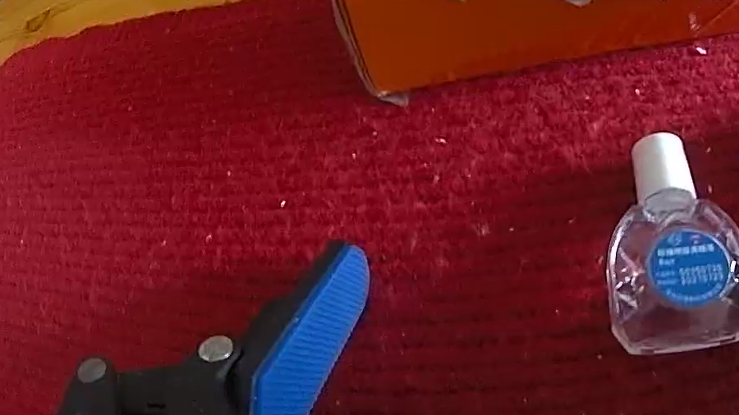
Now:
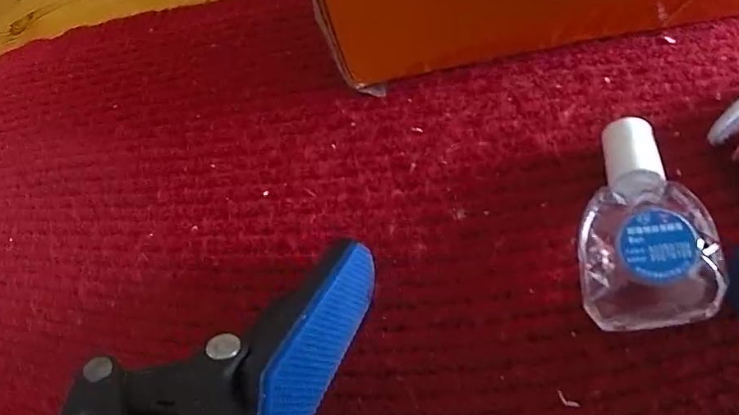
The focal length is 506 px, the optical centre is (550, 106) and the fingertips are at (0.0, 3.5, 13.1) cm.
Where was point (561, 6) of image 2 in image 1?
[592, 15]
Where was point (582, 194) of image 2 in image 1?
[611, 211]
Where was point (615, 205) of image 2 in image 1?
[645, 224]
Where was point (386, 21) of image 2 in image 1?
[409, 28]
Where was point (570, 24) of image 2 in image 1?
[600, 34]
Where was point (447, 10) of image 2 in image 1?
[472, 18]
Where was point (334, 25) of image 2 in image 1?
[355, 31]
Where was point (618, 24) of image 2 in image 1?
[650, 34]
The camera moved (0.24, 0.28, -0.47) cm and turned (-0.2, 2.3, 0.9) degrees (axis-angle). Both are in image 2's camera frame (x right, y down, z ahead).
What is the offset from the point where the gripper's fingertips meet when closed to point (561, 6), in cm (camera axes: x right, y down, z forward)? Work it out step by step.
Same point in image 1: (592, 15)
Lens distortion: small
Without the rotation = (592, 15) rotated by (0.2, -2.3, -0.9) degrees = (570, 13)
Parallax in x = 570 - 561 = 9 px, too small to triangulate
Depth by eye ≈ 13.4 cm
Right of the camera = (x - centre x) · depth / focal length = (561 - 550) · 13.4 / 506 = 0.3 cm
Down from the camera = (y - centre y) · depth / focal length = (6 - 106) · 13.4 / 506 = -2.6 cm
Offset = (right, down, depth) - fingertips = (0.3, -2.6, 13.4) - (0.0, 3.5, 13.1) = (0.3, -6.1, 0.3) cm
If I closed now, would that point be between the fingertips? no
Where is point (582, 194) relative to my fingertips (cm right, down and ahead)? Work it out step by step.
Same point in image 1: (611, 211)
Lens distortion: small
Without the rotation = (611, 211) rotated by (0.2, -2.3, -0.9) degrees = (592, 208)
Parallax in y = 208 - 194 = 14 px
Pixels from centre = 208 - 106 = 102 px
Depth = (focal length · move down - pixels from centre · move ahead) / parallax = (506 · 0.28 - 102 · (-0.47)) / 14 = (141.68 - (-47.94)) / 14 = 189.62 / 14 = 13.5 cm
Right of the camera = (x - centre x) · depth / focal length = (582 - 550) · 13.5 / 506 = 0.9 cm
Down from the camera = (y - centre y) · depth / focal length = (194 - 106) · 13.5 / 506 = 2.3 cm
Offset = (right, down, depth) - fingertips = (0.9, 2.3, 13.5) - (0.0, 3.5, 13.1) = (0.9, -1.2, 0.4) cm
If I closed now, would that point be between the fingertips? maybe
